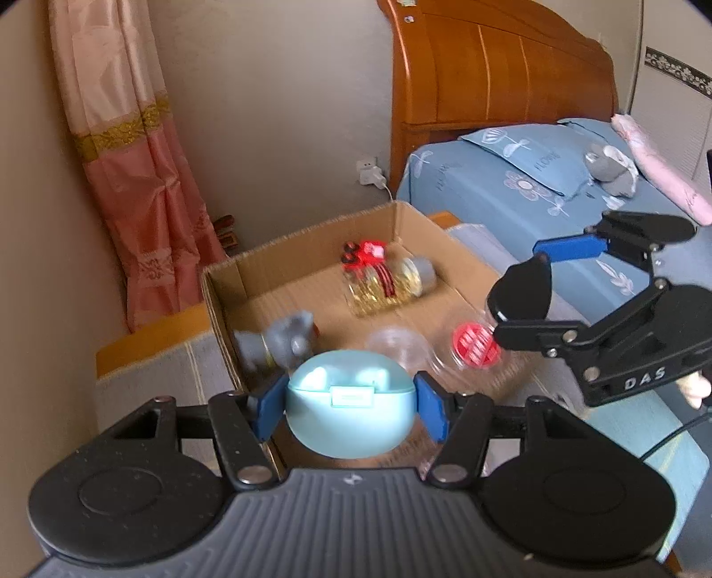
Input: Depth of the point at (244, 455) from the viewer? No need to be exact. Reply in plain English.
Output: I'd say 7 cm.
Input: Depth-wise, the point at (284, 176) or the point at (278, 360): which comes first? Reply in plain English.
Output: The nearer one is the point at (278, 360).
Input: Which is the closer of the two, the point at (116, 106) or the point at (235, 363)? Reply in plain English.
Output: The point at (235, 363).
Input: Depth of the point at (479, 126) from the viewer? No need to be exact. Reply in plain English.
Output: Close to 103 cm.
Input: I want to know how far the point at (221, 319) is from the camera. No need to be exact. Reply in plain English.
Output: Roughly 30 cm from the viewpoint.
